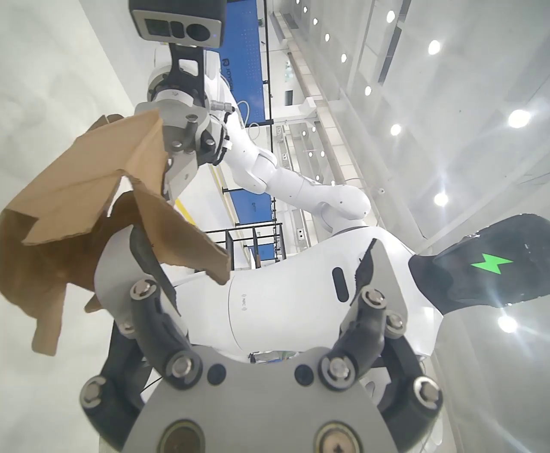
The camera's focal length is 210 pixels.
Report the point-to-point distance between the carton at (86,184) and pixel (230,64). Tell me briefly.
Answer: Roughly 3.17 meters.
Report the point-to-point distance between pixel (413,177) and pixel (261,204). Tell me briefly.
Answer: Roughly 3.12 meters.
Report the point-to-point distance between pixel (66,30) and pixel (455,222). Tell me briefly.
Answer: Roughly 4.86 meters.
